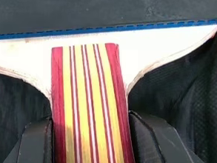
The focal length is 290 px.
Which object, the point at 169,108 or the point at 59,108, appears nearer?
the point at 59,108

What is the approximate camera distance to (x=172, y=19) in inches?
4.74

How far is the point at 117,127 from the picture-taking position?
8.6 cm

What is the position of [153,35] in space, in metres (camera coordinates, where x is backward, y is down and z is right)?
(-0.116, -0.017, 0.017)

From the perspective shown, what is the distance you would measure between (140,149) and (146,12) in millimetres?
60

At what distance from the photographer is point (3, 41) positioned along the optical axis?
11.1 cm

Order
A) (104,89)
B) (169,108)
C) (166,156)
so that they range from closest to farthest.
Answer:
(166,156)
(104,89)
(169,108)

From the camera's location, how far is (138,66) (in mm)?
109

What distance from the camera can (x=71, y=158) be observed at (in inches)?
3.11

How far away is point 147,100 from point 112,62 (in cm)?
3.6

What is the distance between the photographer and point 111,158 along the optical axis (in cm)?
8.0

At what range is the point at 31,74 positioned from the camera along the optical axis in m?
0.11

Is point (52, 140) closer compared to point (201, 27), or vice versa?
point (52, 140)

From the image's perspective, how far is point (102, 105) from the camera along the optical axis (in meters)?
0.09

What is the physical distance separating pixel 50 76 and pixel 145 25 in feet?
0.14

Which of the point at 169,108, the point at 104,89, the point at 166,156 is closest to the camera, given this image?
the point at 166,156

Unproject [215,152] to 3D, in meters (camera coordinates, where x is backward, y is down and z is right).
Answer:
(-0.125, 0.029, 0.043)

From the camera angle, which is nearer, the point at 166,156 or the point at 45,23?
the point at 166,156

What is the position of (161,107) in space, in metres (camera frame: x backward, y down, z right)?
(-0.131, 0.011, 0.022)

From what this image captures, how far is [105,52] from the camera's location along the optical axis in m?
0.11

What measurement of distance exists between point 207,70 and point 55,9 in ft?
0.24

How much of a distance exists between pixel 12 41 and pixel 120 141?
5.9cm
